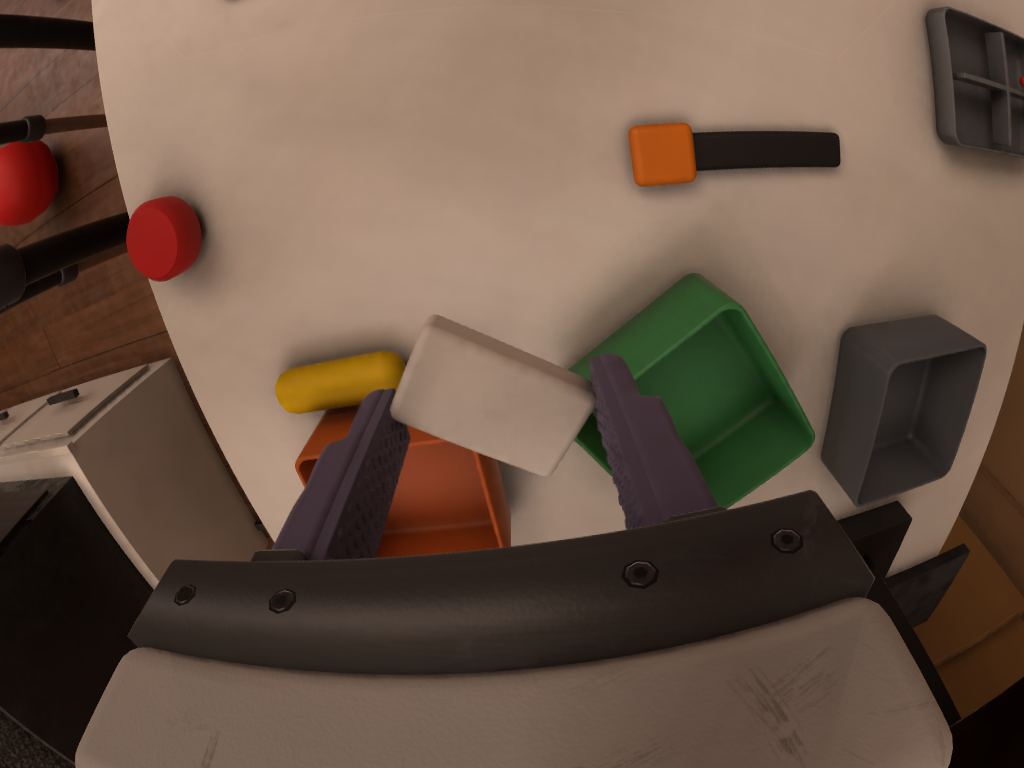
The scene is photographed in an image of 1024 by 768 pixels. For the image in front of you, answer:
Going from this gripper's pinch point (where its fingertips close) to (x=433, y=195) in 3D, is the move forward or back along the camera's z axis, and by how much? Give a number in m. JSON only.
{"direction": "forward", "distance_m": 0.093}

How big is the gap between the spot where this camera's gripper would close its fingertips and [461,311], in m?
0.136

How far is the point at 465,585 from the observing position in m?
0.060

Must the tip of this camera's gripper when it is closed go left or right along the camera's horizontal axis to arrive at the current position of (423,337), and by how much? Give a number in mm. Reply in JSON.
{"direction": "left", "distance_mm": 19}

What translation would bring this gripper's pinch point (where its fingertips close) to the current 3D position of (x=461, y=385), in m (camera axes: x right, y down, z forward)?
(-0.009, -0.004, -0.018)

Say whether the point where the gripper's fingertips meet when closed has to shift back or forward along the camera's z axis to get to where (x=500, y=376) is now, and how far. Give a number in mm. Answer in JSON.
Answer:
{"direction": "back", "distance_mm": 19}

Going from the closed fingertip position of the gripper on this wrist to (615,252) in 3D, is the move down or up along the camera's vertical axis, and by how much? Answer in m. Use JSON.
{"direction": "up", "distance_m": 0.079}

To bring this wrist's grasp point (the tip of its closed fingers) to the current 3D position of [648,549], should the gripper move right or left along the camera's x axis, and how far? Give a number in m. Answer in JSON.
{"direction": "right", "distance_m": 0.023}

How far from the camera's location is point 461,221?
25.3cm

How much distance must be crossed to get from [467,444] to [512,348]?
0.104 ft

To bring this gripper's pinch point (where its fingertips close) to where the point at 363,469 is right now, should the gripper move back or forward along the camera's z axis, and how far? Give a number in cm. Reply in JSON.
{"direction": "back", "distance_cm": 3.8}

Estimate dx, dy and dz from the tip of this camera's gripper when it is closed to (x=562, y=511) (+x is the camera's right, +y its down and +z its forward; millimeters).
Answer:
(43, 90, 198)

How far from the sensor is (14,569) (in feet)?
1.720

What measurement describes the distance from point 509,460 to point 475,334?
40mm

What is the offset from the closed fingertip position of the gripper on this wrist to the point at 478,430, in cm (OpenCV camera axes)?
(-0.5, 0.9, -1.1)

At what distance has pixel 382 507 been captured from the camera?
122 mm

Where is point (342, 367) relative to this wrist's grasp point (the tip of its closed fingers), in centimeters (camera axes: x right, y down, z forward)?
(-9.5, -1.5, 11.9)

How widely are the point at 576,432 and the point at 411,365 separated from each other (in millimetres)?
52

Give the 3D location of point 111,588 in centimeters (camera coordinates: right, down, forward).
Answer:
(-93.3, 47.6, 77.5)

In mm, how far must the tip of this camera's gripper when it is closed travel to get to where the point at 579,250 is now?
141
